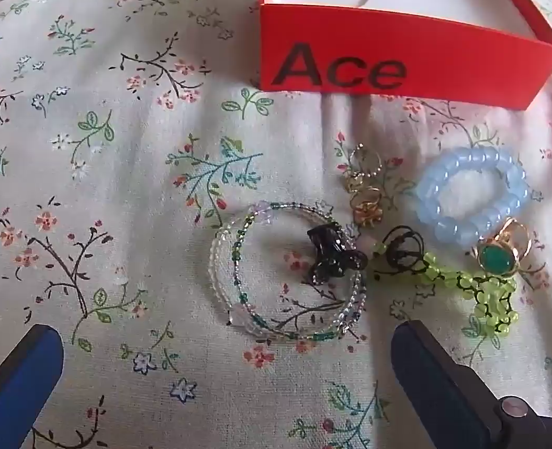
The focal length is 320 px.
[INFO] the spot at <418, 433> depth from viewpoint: 5 inches
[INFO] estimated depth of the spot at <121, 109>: 7 inches
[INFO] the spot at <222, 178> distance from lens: 7 inches
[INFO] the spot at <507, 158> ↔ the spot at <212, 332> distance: 7 inches
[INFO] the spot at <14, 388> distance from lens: 3 inches
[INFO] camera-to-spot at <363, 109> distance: 8 inches
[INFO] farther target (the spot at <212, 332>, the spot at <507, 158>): the spot at <507, 158>
